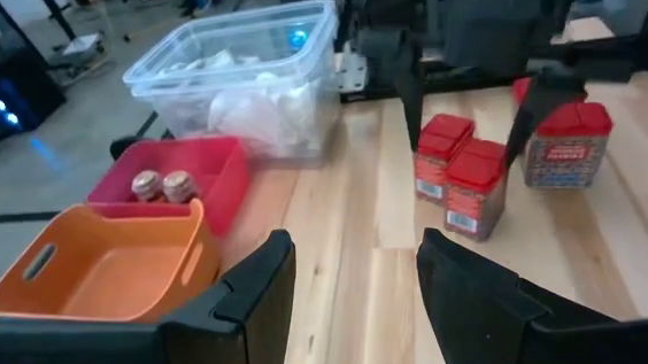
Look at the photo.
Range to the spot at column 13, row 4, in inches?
155.1 in.
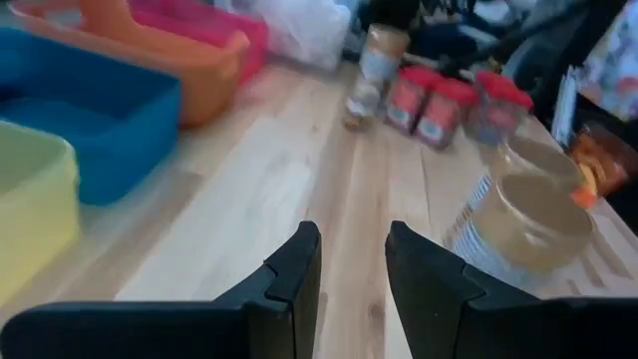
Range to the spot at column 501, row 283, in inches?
2.6 in.
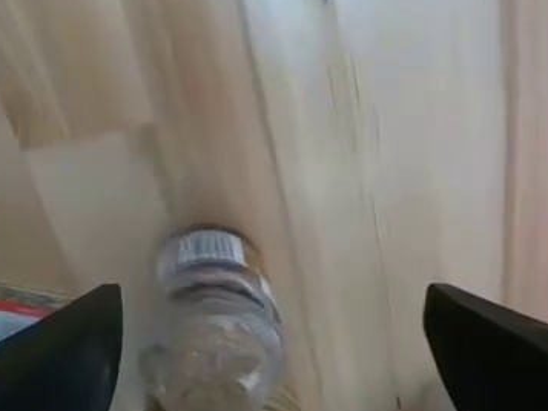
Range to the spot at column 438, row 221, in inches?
7.4 in.
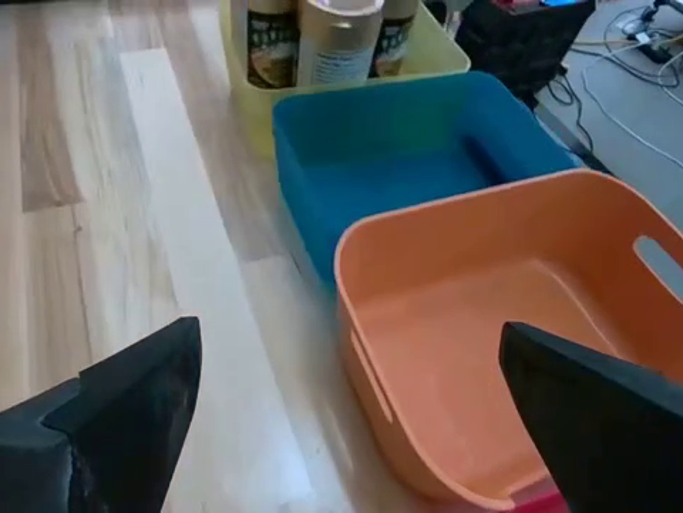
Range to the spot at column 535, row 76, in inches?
76.8 in.
